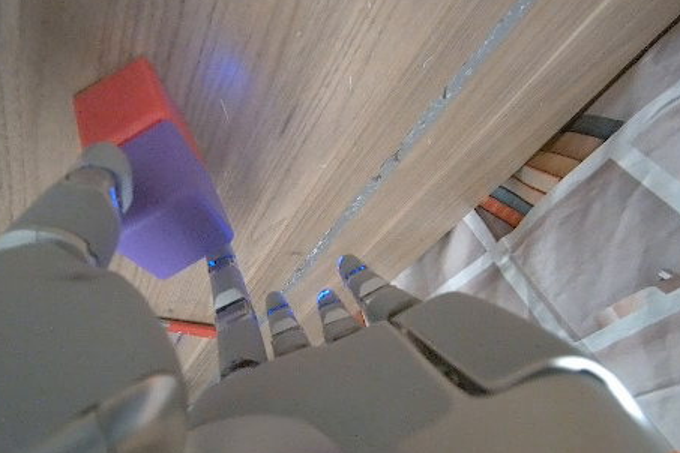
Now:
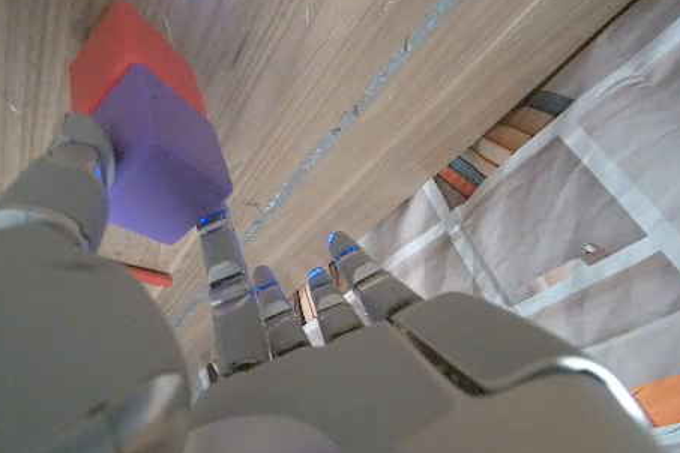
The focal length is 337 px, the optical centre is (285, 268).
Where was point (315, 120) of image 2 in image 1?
[357, 171]
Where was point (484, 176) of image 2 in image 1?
[530, 204]
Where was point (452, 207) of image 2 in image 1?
[498, 237]
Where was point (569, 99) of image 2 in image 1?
[619, 121]
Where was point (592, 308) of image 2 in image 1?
[677, 340]
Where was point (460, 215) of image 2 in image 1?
[507, 245]
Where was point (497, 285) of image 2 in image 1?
[559, 318]
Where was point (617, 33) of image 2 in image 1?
[665, 52]
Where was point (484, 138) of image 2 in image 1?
[526, 166]
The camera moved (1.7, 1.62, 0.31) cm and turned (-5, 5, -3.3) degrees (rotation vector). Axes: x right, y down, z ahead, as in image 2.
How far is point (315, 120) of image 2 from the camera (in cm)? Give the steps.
Same point in image 1: (357, 171)
Lens distortion: small, but non-square pixels can throw off triangulation
Depth by eye ~ 29.7 cm
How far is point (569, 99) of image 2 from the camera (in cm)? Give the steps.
Same point in image 1: (619, 121)
Lens distortion: small, but non-square pixels can throw off triangulation
Depth by eye ~ 38.0 cm
